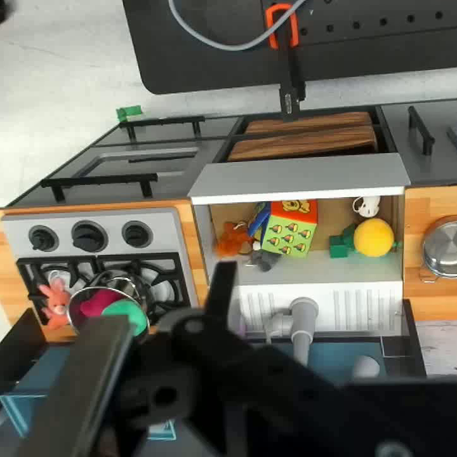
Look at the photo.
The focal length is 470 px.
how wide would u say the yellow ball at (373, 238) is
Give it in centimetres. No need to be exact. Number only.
7

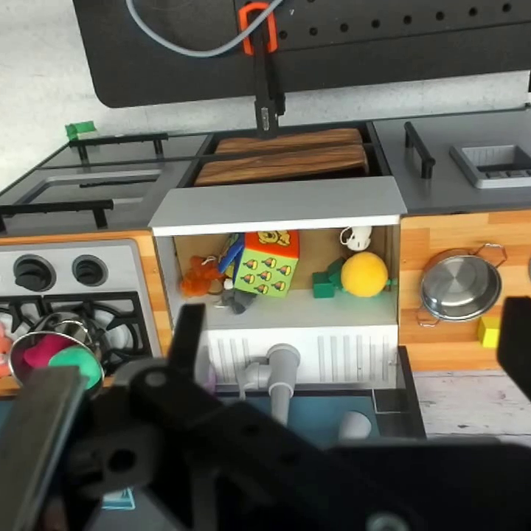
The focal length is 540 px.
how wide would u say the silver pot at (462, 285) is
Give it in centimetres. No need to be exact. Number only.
11

